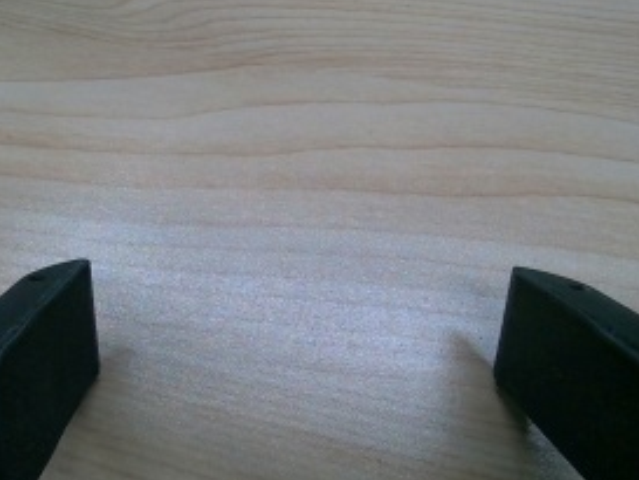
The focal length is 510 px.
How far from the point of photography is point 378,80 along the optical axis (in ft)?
0.391

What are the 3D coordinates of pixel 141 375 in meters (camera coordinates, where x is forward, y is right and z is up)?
(0.078, -0.028, -0.022)

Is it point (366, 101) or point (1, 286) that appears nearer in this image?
point (1, 286)

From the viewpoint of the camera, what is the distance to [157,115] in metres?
0.106

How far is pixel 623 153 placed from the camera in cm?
11.5

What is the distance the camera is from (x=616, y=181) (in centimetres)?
11.1

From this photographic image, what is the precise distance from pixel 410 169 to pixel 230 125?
3.8cm

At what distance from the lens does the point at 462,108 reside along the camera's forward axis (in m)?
0.117

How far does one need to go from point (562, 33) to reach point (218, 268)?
0.344 ft

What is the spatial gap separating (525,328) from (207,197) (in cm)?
5.9

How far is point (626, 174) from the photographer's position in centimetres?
11.2

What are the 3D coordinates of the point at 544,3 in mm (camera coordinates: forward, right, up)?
(140, 57, 61)

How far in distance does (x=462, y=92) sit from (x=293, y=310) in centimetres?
6.6

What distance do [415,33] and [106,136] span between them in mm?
78

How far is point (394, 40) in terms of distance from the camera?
12.7 cm

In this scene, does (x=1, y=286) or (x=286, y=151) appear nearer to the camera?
(x=1, y=286)

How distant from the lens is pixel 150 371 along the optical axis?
0.078m

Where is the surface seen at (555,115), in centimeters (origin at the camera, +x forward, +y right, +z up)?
(11.9, 5.1, 2.7)

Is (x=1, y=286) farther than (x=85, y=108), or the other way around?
(x=85, y=108)

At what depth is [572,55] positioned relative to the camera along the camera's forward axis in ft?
0.428

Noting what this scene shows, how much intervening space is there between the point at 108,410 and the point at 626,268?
94mm
